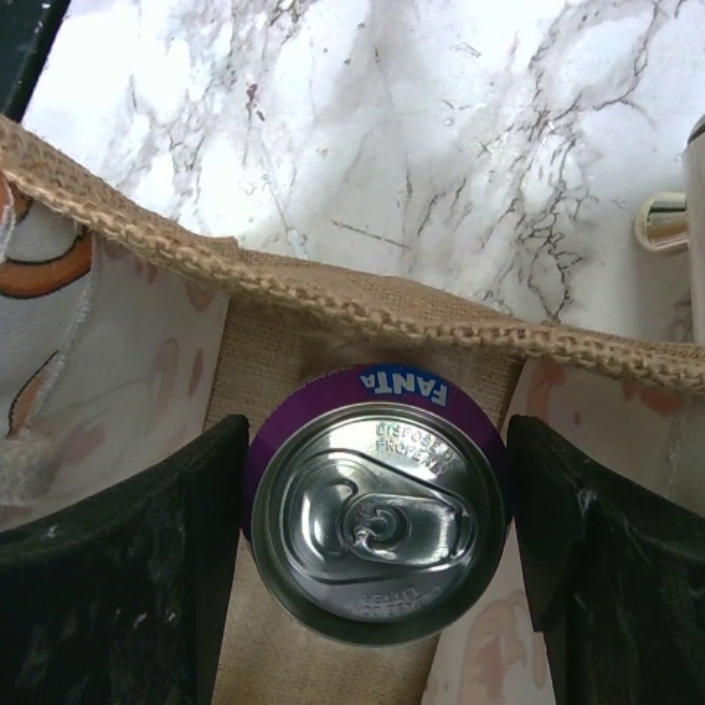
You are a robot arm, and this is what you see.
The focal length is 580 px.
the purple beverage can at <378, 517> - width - 53mm.
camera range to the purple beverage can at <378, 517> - 111mm.
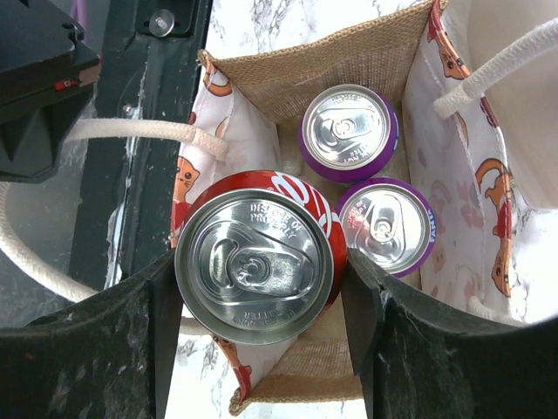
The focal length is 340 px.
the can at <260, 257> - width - 58mm.
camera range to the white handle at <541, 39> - 116mm.
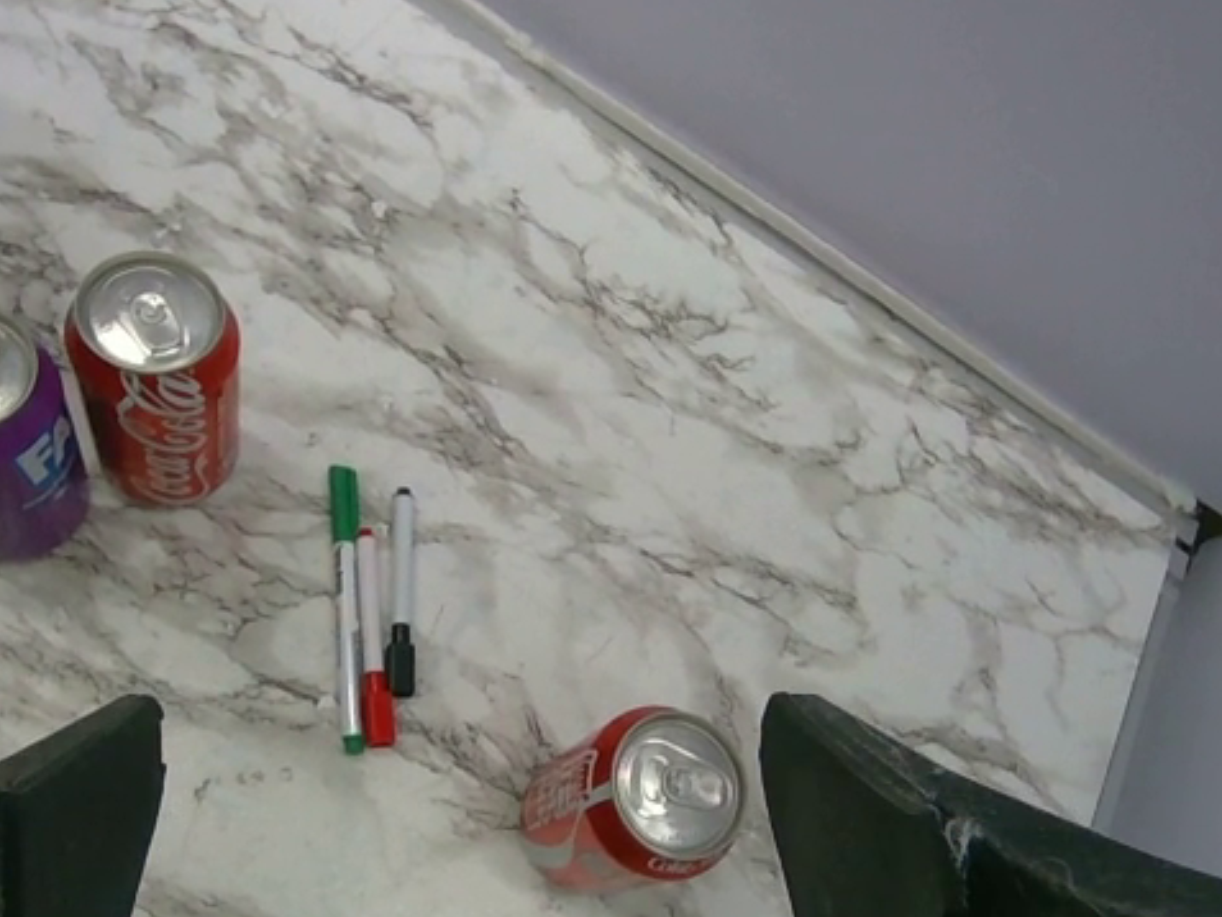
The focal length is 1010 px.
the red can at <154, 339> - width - 58mm.
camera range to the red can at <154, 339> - 373mm.
